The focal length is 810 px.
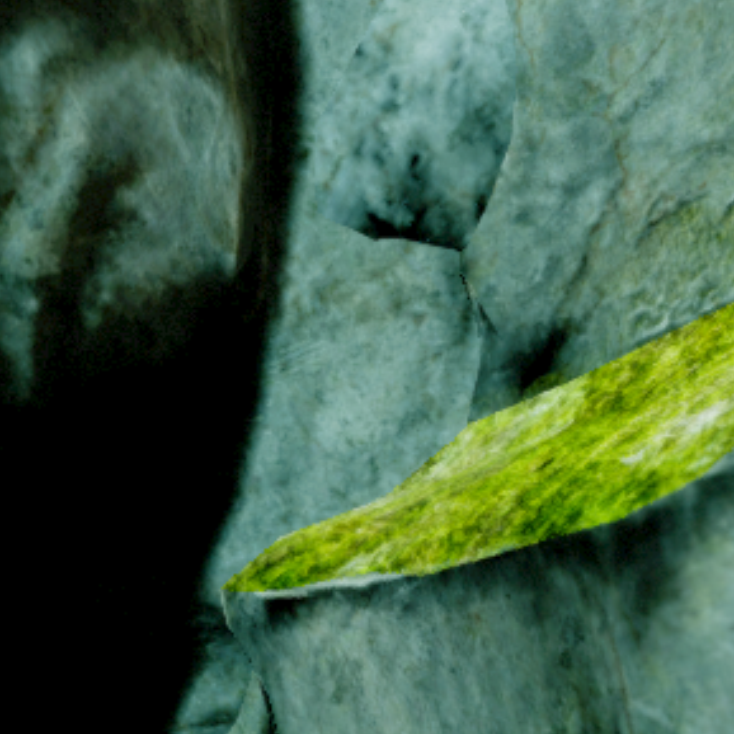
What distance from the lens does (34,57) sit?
3.69ft

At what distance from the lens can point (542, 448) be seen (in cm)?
123

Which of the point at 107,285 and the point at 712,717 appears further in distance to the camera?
the point at 107,285

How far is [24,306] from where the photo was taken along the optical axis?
1.18m

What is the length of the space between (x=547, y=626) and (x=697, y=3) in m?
1.10

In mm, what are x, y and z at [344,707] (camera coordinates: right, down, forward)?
(-34, 521, 1166)

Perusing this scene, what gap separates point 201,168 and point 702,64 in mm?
821

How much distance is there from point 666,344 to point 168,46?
875mm

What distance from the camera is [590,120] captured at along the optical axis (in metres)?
1.57

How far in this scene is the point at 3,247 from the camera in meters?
1.13

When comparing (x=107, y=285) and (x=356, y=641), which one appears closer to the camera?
(x=356, y=641)

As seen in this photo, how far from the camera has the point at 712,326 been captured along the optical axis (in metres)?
1.27

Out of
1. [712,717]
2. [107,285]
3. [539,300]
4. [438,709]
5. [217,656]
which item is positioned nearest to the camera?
[712,717]

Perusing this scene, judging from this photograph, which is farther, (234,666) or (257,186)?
(234,666)

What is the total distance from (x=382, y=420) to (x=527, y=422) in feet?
1.07

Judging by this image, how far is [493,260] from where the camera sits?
65.4 inches

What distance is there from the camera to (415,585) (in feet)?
3.52

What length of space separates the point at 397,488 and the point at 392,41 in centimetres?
85

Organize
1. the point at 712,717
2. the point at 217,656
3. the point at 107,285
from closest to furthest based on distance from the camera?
the point at 712,717 < the point at 107,285 < the point at 217,656

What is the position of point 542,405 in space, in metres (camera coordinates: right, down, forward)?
(0.32, 0.08, 1.53)

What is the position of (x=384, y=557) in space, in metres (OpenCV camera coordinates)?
(0.03, 0.29, 1.17)

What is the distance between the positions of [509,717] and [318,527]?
2.03ft

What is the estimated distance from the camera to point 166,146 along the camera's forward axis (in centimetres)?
128
